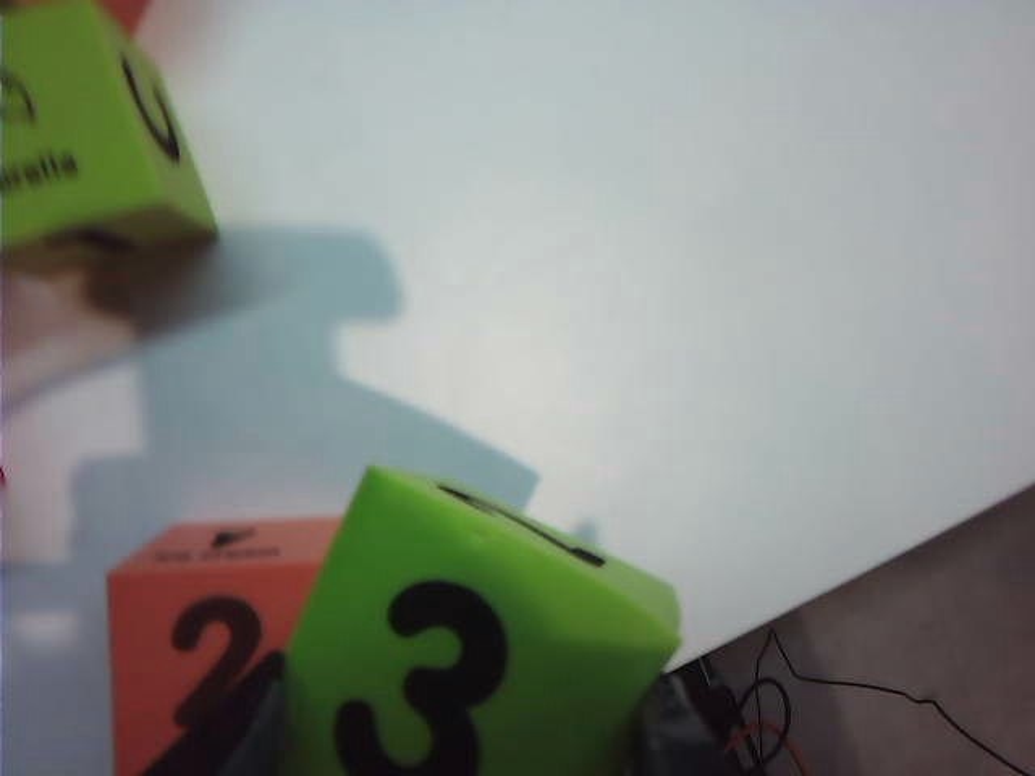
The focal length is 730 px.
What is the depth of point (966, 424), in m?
0.260
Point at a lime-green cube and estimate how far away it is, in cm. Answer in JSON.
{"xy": [469, 642], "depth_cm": 9.4}
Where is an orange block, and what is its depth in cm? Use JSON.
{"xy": [211, 597], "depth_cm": 17.4}
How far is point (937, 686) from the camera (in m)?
1.098
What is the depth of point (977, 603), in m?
1.106
